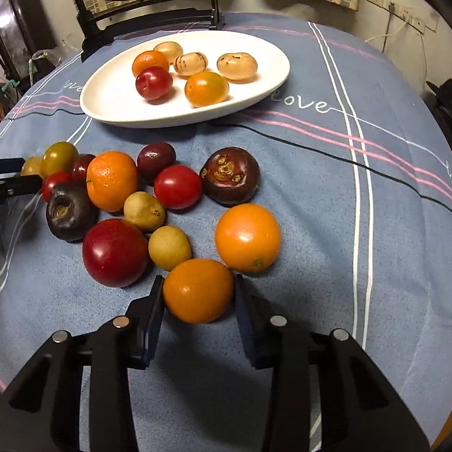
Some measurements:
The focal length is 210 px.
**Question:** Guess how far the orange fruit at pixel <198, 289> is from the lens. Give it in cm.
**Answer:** About 9.9 centimeters

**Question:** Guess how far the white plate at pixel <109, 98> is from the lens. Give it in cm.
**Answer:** About 21.8 centimeters

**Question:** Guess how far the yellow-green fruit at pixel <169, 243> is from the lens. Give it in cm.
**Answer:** About 12.0 centimeters

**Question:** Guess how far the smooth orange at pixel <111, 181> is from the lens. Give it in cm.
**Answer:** About 13.1 centimeters

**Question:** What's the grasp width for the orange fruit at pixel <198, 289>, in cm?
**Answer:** About 3.6 centimeters

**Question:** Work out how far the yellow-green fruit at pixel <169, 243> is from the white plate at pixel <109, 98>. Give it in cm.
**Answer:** About 22.2 centimeters

